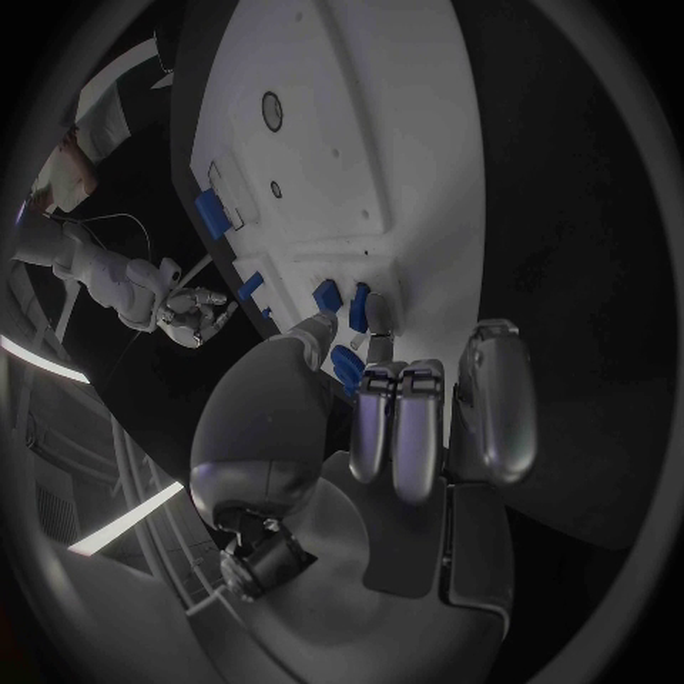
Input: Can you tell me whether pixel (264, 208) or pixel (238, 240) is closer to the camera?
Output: It looks like pixel (264, 208) is nearer.
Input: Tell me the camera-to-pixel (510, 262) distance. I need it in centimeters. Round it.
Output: About 7 centimeters.
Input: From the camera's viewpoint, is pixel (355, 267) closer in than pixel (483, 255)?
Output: no
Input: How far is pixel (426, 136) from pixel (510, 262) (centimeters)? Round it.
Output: I'd say 6 centimeters.
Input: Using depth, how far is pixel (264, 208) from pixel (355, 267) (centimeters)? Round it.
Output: Around 12 centimeters, point to point.
